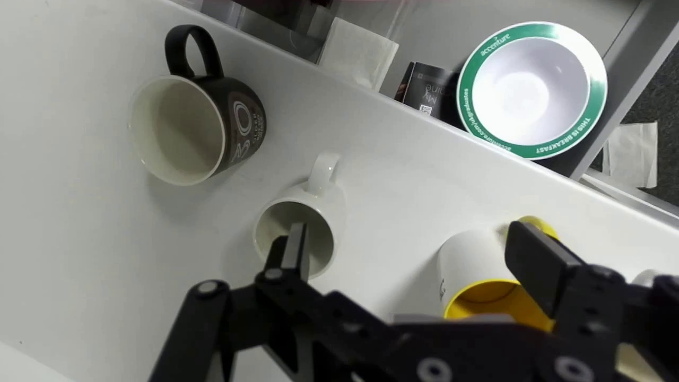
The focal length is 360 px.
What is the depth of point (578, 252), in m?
0.342
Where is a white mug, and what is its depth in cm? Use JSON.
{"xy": [310, 203], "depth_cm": 27.2}
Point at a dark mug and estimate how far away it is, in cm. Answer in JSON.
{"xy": [197, 126], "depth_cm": 36.9}
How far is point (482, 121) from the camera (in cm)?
45.3
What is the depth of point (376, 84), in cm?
50.5
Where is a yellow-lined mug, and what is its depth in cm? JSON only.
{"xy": [477, 259], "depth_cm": 30.3}
